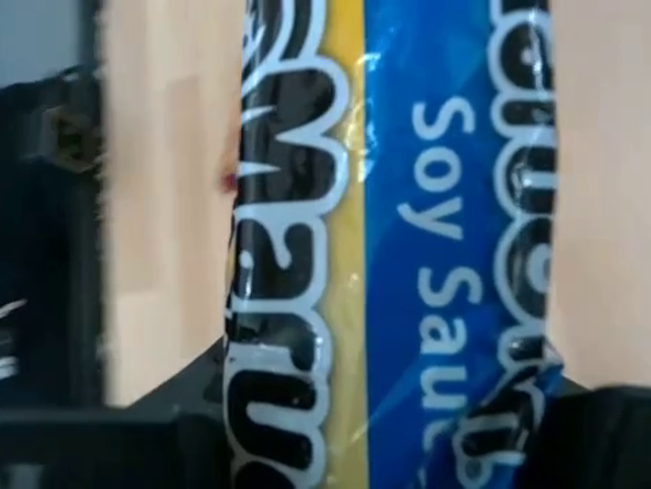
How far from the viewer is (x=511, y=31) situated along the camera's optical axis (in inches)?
2.51

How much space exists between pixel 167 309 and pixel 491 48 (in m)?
0.32

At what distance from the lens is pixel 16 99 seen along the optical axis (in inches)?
15.81

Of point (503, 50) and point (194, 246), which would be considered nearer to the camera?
point (503, 50)

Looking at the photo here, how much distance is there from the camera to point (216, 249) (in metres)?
0.34

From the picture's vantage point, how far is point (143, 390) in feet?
1.09

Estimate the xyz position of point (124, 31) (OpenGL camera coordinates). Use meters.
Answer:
(-0.187, 0.197, -0.395)

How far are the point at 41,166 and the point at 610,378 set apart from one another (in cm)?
47.0

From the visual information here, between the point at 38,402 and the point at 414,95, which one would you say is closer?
the point at 414,95

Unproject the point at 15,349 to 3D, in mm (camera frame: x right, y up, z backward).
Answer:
(-268, -91, -362)

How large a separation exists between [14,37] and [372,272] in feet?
1.71

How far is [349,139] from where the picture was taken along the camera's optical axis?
6.3 cm

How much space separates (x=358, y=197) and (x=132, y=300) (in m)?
0.33

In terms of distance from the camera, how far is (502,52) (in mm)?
63

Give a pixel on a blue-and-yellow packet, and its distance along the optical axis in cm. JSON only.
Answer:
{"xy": [404, 245], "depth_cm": 6.1}

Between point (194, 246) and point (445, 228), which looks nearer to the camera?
point (445, 228)

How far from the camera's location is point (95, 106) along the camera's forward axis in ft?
1.27

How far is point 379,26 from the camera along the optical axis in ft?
0.21
